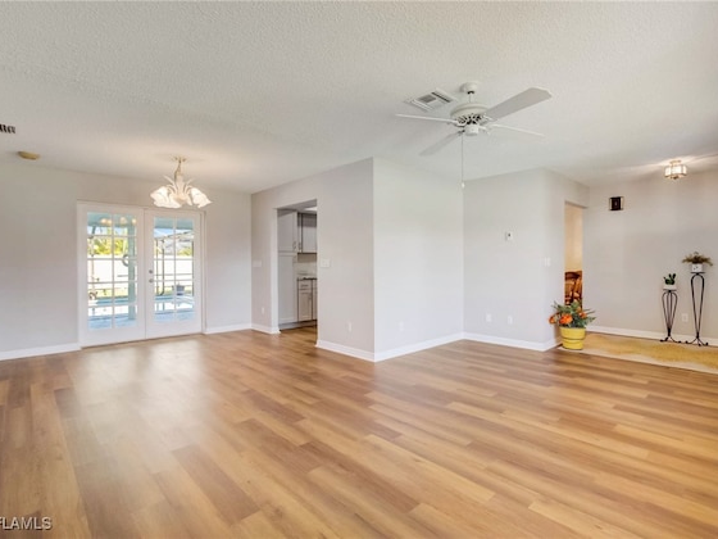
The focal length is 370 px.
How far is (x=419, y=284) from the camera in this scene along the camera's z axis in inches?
207

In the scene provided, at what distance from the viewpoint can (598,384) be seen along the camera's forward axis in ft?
11.9

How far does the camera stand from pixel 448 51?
2290mm

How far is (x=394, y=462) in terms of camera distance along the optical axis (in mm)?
2274

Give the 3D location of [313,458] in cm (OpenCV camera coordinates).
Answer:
(-28, 119, 234)

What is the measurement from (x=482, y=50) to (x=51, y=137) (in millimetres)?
4317

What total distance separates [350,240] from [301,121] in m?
1.85

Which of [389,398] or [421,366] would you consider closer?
[389,398]

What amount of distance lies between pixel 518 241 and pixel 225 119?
4.10 m

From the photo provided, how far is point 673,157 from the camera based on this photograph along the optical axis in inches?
176

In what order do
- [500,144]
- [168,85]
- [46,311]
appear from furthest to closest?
1. [46,311]
2. [500,144]
3. [168,85]

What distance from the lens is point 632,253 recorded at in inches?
236

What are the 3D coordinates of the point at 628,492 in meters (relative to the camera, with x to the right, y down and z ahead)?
(1.44, 1.19, 1.92)

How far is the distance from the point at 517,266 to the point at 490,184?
1.35 meters

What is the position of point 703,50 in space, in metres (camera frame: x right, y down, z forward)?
(2.15, -1.36, 2.22)

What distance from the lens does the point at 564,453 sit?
2.32 m

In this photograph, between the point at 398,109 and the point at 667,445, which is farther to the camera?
the point at 398,109

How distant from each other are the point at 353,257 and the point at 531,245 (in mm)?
2521

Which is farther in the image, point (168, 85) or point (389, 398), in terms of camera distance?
point (389, 398)

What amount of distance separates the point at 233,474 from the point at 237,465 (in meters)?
0.10

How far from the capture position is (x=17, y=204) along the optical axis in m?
5.09

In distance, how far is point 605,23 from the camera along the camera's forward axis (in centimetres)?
200

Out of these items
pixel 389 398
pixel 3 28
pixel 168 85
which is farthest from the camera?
pixel 389 398
